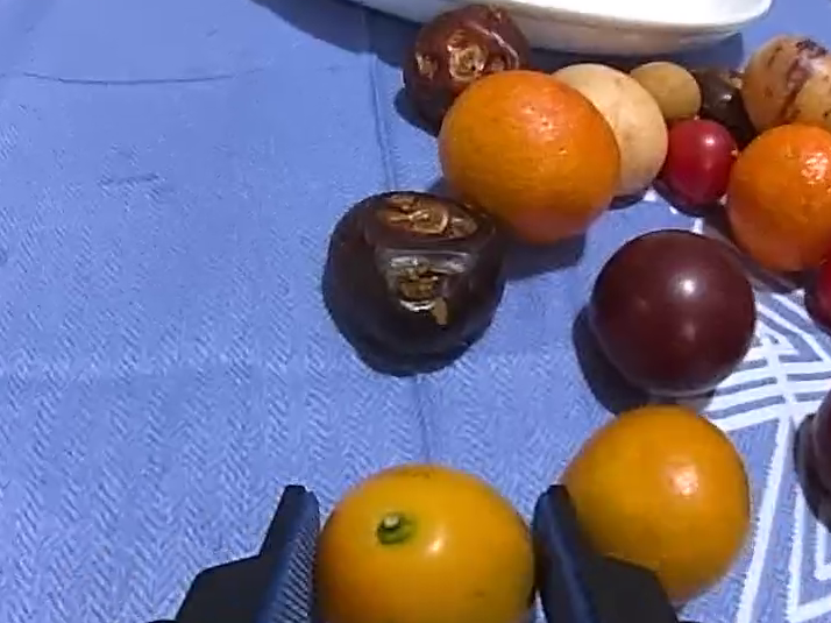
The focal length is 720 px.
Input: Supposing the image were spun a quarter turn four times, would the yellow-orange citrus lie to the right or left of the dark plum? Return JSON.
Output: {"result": "left"}
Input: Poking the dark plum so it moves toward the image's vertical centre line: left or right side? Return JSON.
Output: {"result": "right"}
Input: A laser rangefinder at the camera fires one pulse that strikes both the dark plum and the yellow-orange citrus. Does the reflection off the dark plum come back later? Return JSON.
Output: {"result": "yes"}
